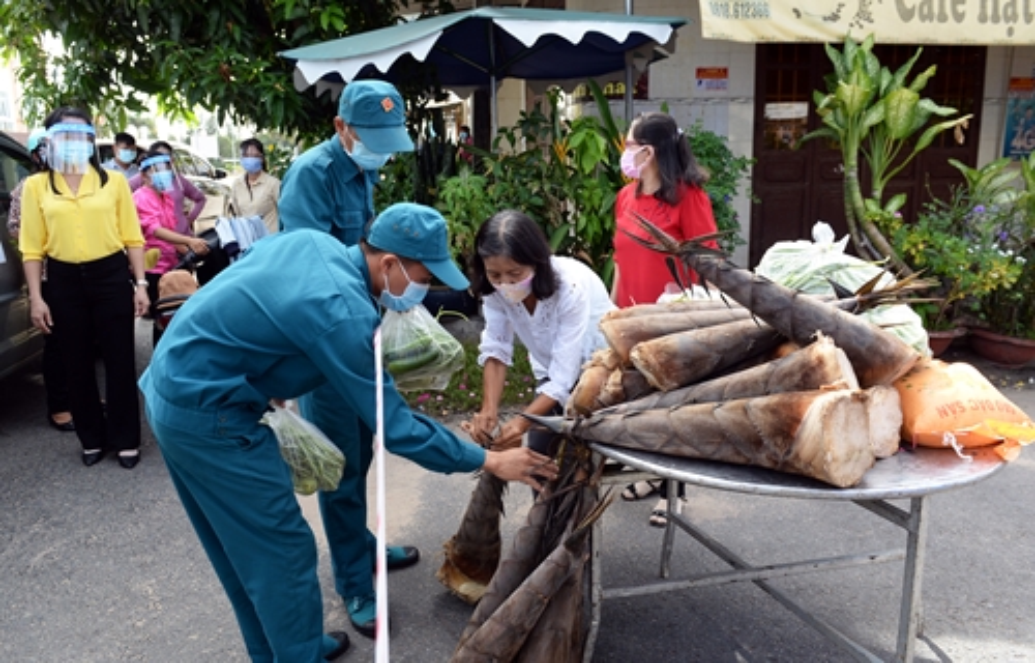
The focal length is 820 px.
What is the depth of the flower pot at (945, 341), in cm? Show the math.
Edges: (928, 336), (965, 332)
Real span ≈ 26.1 cm
Span in the image = √((965 - 928)² + (336 - 332)²) = 37 px
Depth = focal length × real span / span in the image = 820 × 26.1 / 37 = 578.4 cm
